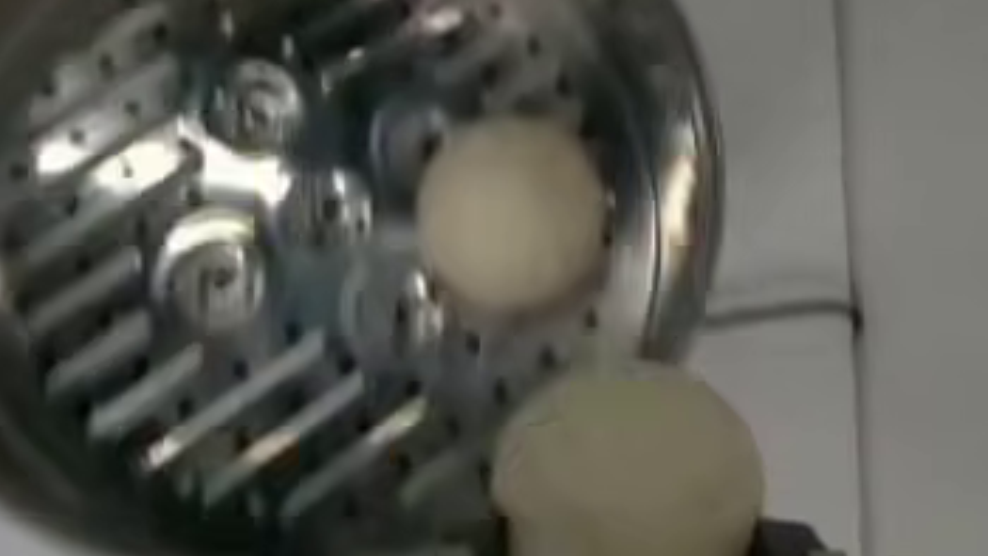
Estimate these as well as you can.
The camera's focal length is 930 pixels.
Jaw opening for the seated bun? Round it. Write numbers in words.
Three inches.
